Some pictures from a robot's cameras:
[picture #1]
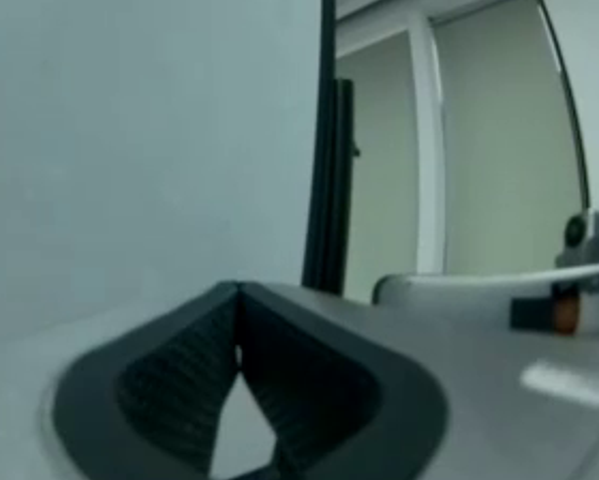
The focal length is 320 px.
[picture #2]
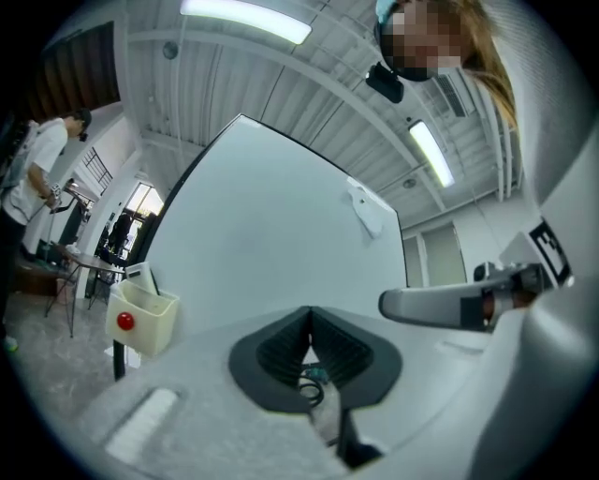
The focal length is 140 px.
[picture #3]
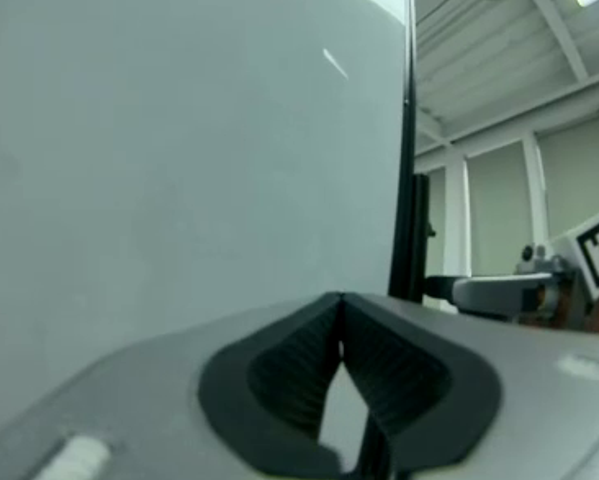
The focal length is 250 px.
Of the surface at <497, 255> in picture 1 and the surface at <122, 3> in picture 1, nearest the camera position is the surface at <122, 3> in picture 1.
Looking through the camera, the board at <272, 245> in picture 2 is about 0.373 m away.
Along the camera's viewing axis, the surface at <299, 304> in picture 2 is 0.358 m out.
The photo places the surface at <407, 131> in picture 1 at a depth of 1.913 m.
